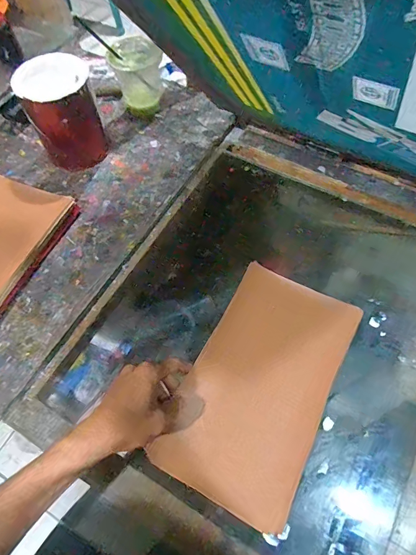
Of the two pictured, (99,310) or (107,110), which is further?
(107,110)

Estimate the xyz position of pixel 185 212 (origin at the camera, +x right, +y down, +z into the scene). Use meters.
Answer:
(-0.036, -0.103, 0.597)

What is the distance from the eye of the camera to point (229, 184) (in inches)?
24.60

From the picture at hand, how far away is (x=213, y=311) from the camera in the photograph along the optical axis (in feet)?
1.740

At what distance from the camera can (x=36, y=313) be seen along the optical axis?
20.08 inches

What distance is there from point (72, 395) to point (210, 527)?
222 millimetres

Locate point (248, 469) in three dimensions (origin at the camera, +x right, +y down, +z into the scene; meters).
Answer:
(0.044, 0.210, 0.412)

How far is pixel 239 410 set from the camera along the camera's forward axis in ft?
1.413

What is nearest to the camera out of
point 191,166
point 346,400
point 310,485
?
point 310,485

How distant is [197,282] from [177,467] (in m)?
0.242

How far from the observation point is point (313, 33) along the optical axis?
0.867 feet

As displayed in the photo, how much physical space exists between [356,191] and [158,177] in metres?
0.325

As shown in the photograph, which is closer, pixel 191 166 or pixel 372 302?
pixel 372 302

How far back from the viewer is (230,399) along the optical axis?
0.433 meters

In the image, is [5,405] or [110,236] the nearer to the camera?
[5,405]

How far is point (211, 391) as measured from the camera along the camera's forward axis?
1.429 feet

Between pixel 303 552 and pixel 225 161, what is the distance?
1.798ft

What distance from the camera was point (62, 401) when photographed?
47.0cm

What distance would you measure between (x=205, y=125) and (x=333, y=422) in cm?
52.7

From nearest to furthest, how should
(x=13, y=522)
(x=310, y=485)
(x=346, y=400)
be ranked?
(x=13, y=522)
(x=310, y=485)
(x=346, y=400)

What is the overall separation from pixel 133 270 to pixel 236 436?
26.6 cm

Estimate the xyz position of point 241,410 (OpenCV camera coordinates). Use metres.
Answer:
(0.038, 0.151, 0.431)

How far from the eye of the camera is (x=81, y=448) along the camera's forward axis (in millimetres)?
343
